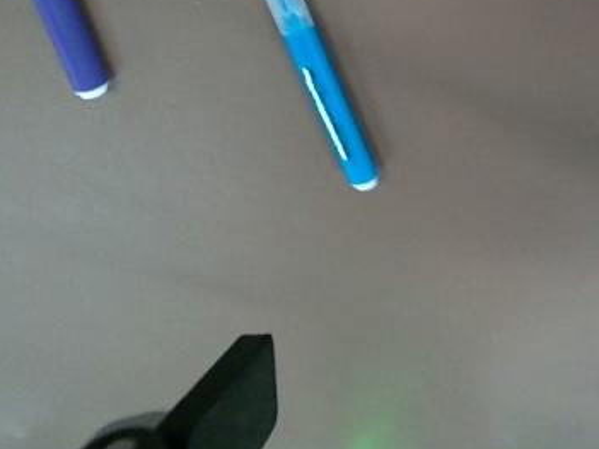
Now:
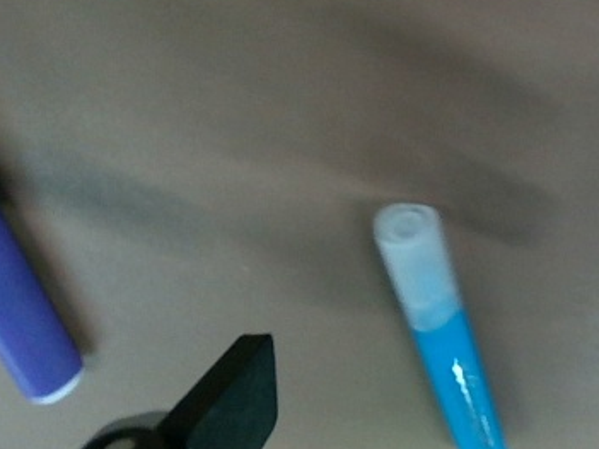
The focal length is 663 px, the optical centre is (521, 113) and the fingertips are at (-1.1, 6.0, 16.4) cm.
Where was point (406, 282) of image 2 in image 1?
out of view
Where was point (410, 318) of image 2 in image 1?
[278, 24]
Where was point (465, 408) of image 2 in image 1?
[323, 110]
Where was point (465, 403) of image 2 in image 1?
[320, 105]
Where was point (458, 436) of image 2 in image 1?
[327, 135]
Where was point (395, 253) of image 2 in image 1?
out of view
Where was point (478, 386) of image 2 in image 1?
[333, 93]
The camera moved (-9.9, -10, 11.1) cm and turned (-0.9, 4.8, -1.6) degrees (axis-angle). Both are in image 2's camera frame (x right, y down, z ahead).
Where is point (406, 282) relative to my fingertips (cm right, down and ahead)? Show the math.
In image 1: out of view, so can't triangulate
Depth by eye ≈ 17.1 cm
Right of the camera = (x − centre x) × depth / focal length = (406 − 521) × 17.1 / 663 = -3.0 cm
Down from the camera = (y − centre y) × depth / focal length = (282 − 113) × 17.1 / 663 = 4.4 cm
Offset = (right, down, depth) − fingertips = (-3.0, 4.4, 17.1) − (-1.1, 6.0, 16.4) = (-1.9, -1.6, 0.7) cm
Between the fingers? maybe
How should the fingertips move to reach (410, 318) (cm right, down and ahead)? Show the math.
In image 1: (278, 24)
Lens distortion: small
Corrected for the turn = (278, 24) rotated by (0.9, -4.8, 1.6) degrees = (215, 2)
Disparity in y = 2 − 318 = -316 px
Pixels from centre = 2 − 113 = -111 px
Depth = (focal length × move down − pixels from centre × move ahead) / disparity = (663 × (-10) − (-111) × 11.1) / (-316) = (-6630 − (-1232.1)) / (-316) = -5397.9 / (-316) = 17.1 cm
Right of the camera = (x − centre x) × depth / focal length = (410 − 521) × 17.1 / 663 = -2.9 cm
Down from the camera = (y − centre y) × depth / focal length = (318 − 113) × 17.1 / 663 = 5.3 cm
Offset = (right, down, depth) − fingertips = (-2.9, 5.3, 17.1) − (-1.1, 6.0, 16.4) = (-1.8, -0.7, 0.7) cm
Between the fingers? maybe
